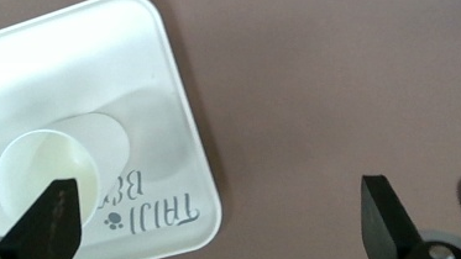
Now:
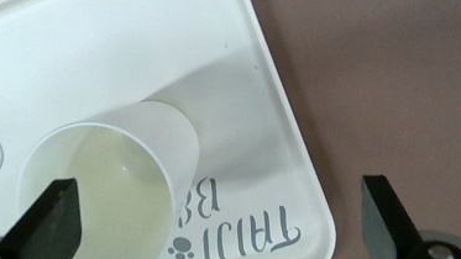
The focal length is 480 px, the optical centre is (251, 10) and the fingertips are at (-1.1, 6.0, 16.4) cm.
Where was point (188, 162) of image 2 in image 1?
[118, 158]
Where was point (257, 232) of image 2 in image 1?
[168, 211]
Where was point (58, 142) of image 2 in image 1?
[26, 142]
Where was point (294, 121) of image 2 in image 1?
[197, 133]
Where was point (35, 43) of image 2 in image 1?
[15, 66]
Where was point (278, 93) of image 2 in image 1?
[186, 114]
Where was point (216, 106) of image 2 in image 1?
[143, 118]
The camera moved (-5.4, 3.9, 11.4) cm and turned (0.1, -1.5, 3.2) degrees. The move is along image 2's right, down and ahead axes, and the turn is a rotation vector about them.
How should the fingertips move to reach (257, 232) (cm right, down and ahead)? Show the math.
Same point in image 1: (168, 211)
Lens distortion: small
With the camera's turn undone = (168, 211) rotated by (-0.1, 1.5, -3.2) degrees = (192, 215)
Disparity in x = 192 - 257 = -65 px
Pixels from centre = 192 - 251 = -59 px
Depth = (focal length × move right - pixels from centre × move ahead) / disparity = (480 × (-5.4) - (-59) × 11.4) / (-65) = (-2592 - (-672.6)) / (-65) = -1919.4 / (-65) = 29.5 cm
Right of the camera ≈ 0.4 cm
Down from the camera ≈ 13.8 cm
Offset = (right, down, depth) - fingertips = (0.4, 13.8, 29.5) - (-1.1, 6.0, 16.4) = (1.5, 7.8, 13.1) cm
Between the fingers? no
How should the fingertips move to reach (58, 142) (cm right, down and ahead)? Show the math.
Same point in image 1: (26, 142)
Lens distortion: small
With the camera's turn undone = (26, 142) rotated by (-0.1, 1.5, -3.2) degrees = (49, 153)
Disparity in y = 153 - 142 = 11 px
Pixels from centre = 153 - 10 = 143 px
Depth = (focal length × move down - pixels from centre × move ahead) / disparity = (480 × 3.9 - 143 × 11.4) / 11 = (1872 - 1630.2) / 11 = 241.8 / 11 = 22.0 cm
Right of the camera = (x - centre x) × depth / focal length = (58 - 251) × 22.0 / 480 = -8.8 cm
Down from the camera = (y - centre y) × depth / focal length = (142 - 10) × 22.0 / 480 = 6.0 cm
Offset = (right, down, depth) - fingertips = (-8.8, 6.0, 22.0) - (-1.1, 6.0, 16.4) = (-7.7, 0.0, 5.6) cm
Between the fingers? no
